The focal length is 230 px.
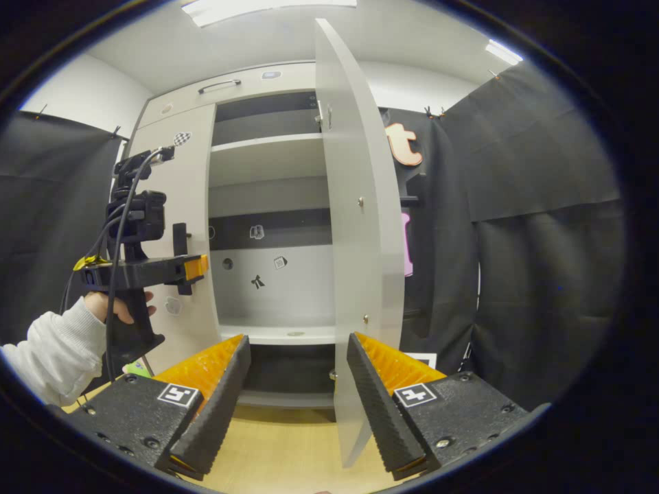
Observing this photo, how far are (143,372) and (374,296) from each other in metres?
0.800

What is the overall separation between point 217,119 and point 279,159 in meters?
0.226

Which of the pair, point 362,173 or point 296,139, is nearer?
point 362,173

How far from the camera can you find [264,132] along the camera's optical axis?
21.83 inches

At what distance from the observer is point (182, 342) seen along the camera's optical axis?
13.91 inches

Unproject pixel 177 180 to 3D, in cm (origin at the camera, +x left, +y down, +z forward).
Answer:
(29.9, -15.7, 34.8)

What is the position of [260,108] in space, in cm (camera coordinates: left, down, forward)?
(15.5, -39.8, 43.2)

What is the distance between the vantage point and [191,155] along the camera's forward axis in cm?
35.2

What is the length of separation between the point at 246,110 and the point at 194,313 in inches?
21.75

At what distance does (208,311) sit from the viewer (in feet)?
1.176

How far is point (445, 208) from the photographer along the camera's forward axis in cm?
94.5

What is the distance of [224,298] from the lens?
674mm

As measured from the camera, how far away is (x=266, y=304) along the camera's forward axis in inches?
26.76

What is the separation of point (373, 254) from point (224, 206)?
2.169 ft

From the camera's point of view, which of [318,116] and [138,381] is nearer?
[138,381]

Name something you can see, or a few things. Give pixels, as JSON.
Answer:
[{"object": "white sleeve", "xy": [62, 350]}, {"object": "bar handle", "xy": [219, 86]}, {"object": "wooden floor", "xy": [281, 446]}]

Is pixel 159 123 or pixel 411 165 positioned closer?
pixel 159 123

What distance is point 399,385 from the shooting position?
0.266 ft
